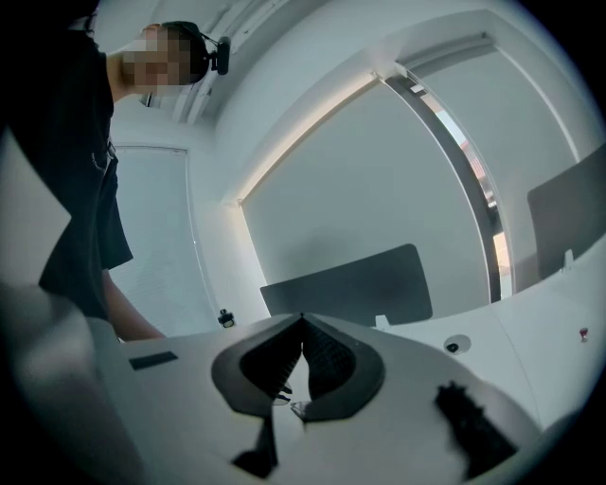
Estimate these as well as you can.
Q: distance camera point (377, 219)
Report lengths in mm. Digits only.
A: 560
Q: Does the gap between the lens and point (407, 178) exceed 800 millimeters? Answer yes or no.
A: No
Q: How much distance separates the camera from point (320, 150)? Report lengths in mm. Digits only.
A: 683
